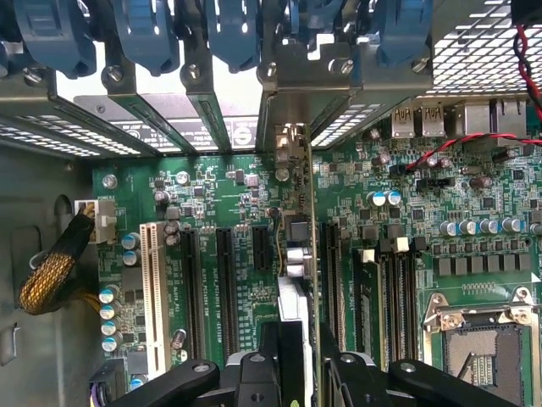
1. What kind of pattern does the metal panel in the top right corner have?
A grid of small holes
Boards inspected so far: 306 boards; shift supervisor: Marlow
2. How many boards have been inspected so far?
306 boards
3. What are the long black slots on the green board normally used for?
Plugging in expansion cards or memory modules
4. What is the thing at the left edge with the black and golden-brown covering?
It is a bundle of cables in a braided sleeve, plugged into a white connector.
5. What's the depth of the motherboard at <212, 195> in this frame (cm)? Reply in plain English.
The motherboard at <212, 195> lies at roughly 19.6 cm from the camera.
